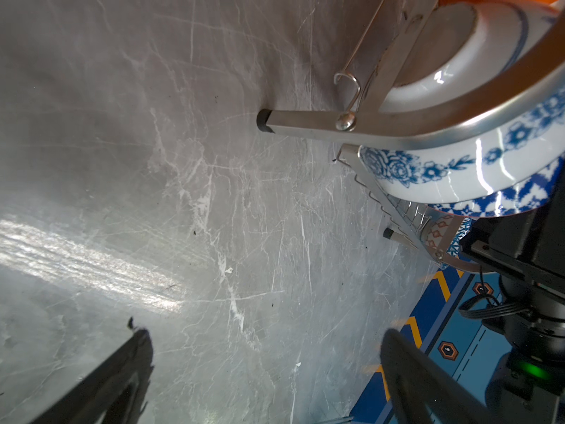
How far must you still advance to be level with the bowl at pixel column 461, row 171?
About 0.053 metres.
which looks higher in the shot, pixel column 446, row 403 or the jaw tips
The jaw tips.
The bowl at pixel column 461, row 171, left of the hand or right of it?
Right.
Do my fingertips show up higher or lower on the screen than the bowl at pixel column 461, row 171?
Lower.
